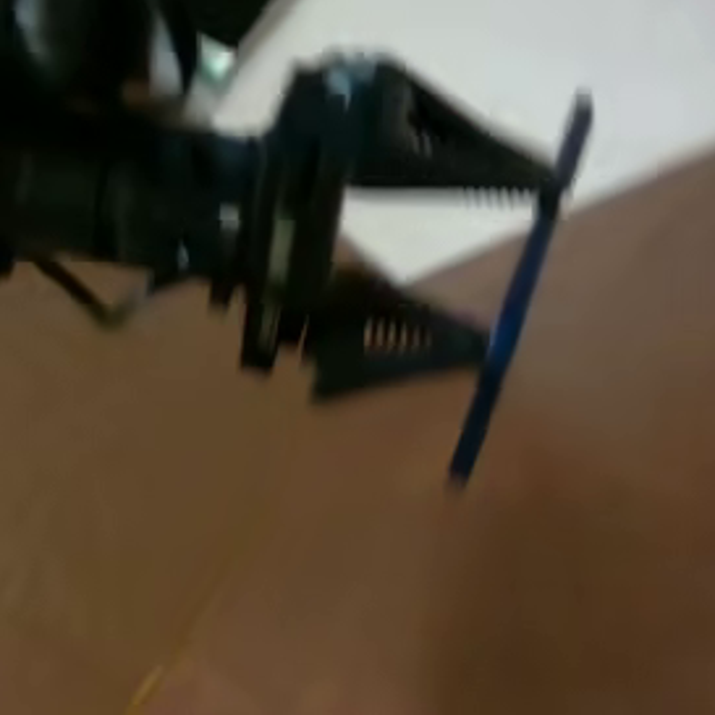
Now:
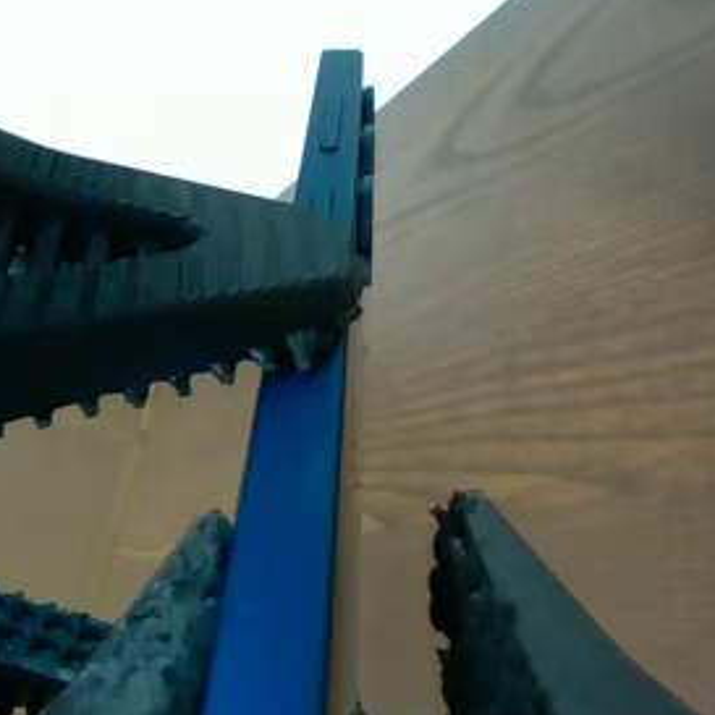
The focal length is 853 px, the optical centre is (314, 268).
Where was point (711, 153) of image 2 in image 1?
out of view
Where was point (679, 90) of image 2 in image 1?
out of view
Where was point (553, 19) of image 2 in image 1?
out of view
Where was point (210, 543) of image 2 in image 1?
on the gripper
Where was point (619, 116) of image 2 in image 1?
out of view
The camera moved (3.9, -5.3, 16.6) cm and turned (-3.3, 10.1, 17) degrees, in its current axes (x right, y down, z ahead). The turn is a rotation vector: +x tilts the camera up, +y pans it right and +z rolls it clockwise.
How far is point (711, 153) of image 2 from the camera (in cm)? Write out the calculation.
In image 1: out of view, so can't triangulate
Depth by eye ≈ 36.0 cm
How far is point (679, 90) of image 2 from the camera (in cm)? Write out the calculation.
In image 1: out of view, so can't triangulate
Depth by eye ≈ 39.1 cm
